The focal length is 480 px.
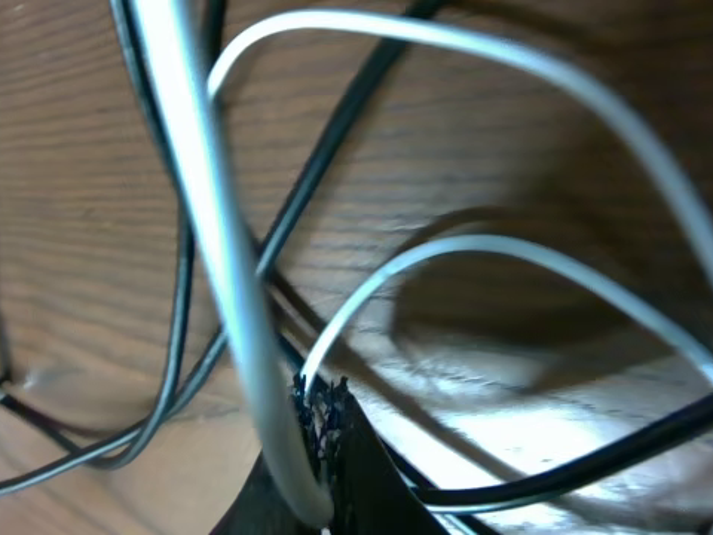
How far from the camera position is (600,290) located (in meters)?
0.097

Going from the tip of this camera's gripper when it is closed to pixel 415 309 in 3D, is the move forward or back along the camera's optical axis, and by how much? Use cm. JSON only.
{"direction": "forward", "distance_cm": 1.9}

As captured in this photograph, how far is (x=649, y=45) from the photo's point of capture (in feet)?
0.281

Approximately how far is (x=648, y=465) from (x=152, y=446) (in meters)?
0.149

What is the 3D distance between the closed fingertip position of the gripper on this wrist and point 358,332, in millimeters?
34

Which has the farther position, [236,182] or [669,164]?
[236,182]

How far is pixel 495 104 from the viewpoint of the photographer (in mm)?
97

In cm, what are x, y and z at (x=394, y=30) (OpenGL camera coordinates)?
(0.7, 4.8, -9.9)

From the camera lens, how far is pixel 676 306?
0.306 feet

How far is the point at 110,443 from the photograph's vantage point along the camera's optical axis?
0.172 metres

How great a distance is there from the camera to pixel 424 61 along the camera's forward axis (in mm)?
101

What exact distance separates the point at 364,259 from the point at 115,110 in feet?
0.295

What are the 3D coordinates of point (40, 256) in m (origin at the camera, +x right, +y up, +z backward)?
(-0.119, 0.004, -0.170)

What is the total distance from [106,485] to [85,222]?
0.359 ft

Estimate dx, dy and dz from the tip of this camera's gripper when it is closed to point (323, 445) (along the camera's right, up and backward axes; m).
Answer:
(0.005, 0.006, 0.016)

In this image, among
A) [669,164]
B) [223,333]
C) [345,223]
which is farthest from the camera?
[223,333]

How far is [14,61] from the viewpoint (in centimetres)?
15.2

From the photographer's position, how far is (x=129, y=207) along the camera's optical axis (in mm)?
145

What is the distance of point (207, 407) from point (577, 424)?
10.5cm

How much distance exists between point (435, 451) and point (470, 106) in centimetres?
8.0

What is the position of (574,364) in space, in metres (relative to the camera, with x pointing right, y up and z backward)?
(0.044, -0.020, -0.103)

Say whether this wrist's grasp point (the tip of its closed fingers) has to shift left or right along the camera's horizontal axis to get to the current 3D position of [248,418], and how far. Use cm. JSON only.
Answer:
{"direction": "left", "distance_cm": 2.3}

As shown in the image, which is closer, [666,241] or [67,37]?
[666,241]

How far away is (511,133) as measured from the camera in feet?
0.319

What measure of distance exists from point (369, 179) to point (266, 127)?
30 mm

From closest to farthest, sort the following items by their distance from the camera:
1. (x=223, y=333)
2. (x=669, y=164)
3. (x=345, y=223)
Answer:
(x=669, y=164) → (x=345, y=223) → (x=223, y=333)

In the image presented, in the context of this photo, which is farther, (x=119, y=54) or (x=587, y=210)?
(x=119, y=54)
